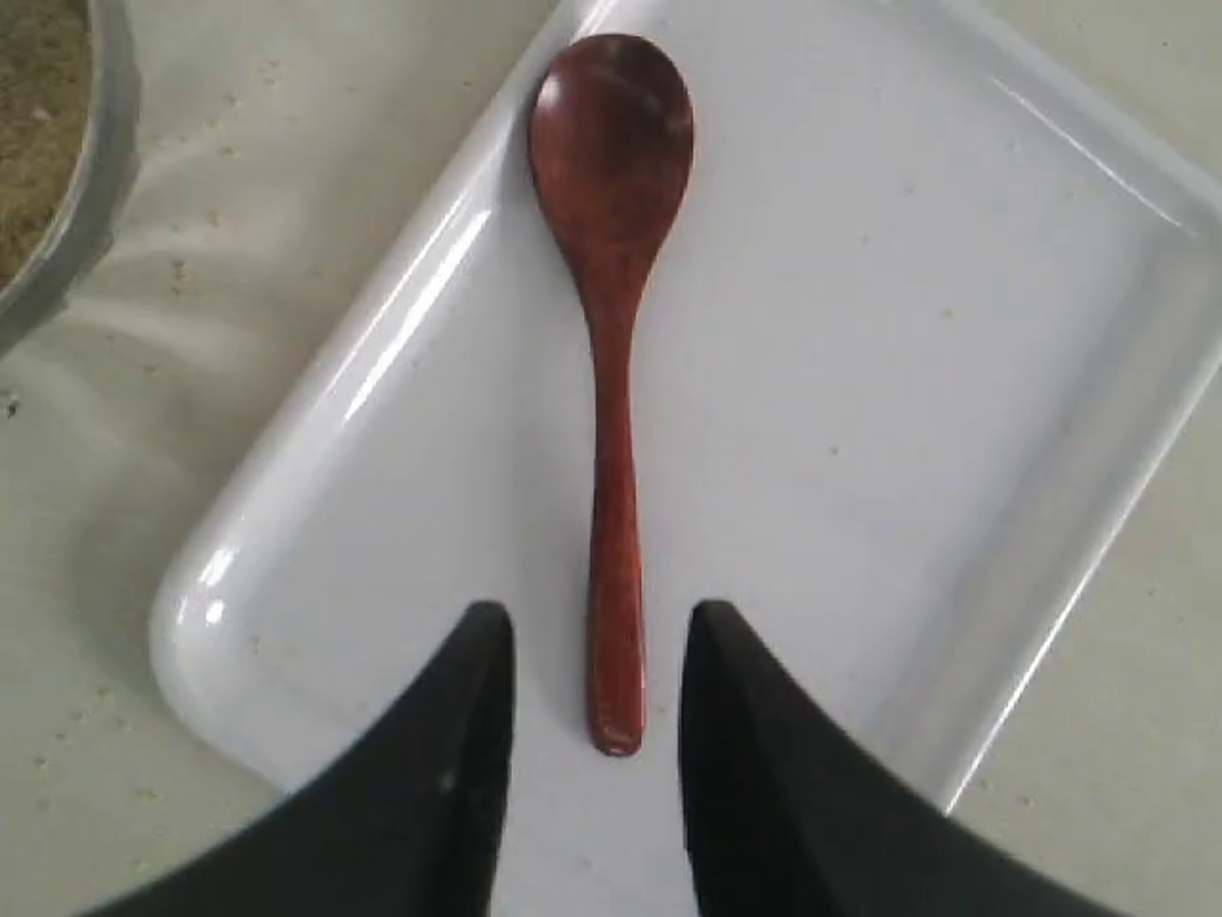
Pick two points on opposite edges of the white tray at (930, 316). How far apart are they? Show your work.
True size ≈ 19.4 cm
Edges: (399, 241), (1025, 675)
Apparent size = sqrt((1025 - 399)^2 + (675 - 241)^2) = 762 px
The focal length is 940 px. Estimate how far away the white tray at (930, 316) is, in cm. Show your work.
Depth = focal length * true size / apparent size = 940 * 19.4 / 762 = 23.9 cm
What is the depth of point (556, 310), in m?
0.24
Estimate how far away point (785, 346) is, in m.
0.25
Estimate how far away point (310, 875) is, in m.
0.06
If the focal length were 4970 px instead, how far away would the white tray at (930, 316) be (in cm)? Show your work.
Depth = focal length * true size / apparent size = 4970 * 19.4 / 762 = 126.5 cm
